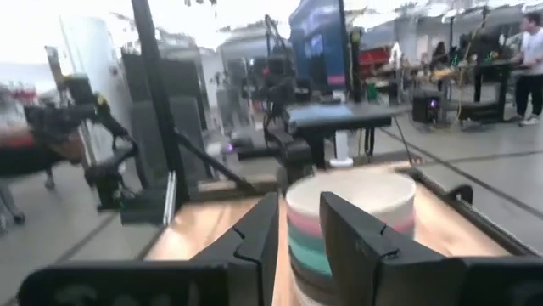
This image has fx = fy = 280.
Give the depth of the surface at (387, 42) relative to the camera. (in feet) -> approximately 16.4 ft
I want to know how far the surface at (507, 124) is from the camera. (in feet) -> approximately 14.4 ft
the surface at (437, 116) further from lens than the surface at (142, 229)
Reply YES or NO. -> YES
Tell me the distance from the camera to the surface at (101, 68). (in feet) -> approximately 12.8 ft
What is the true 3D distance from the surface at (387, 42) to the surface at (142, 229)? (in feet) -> approximately 16.3 ft
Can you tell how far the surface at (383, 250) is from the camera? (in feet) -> approximately 0.2 ft
